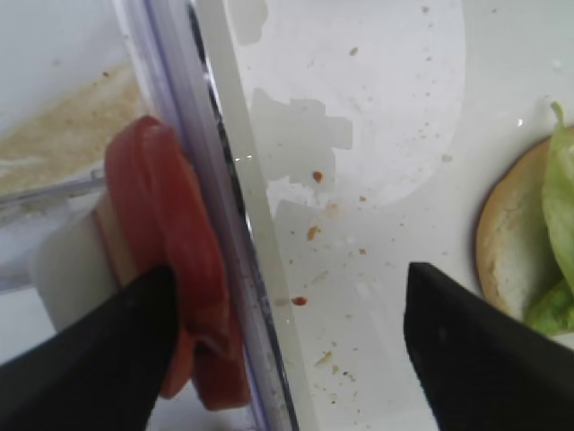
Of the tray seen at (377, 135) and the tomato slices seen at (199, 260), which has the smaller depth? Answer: The tomato slices is closest.
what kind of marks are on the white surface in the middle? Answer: it has small reddish-brown specks and spots scattered over it.
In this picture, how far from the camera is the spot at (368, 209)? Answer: 6.8 inches, roughly.
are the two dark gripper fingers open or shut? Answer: open
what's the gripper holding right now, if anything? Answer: nothing
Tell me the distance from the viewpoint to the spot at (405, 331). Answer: It's about 4.7 inches away.
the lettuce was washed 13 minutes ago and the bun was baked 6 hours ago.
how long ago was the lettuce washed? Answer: 13 minutes ago
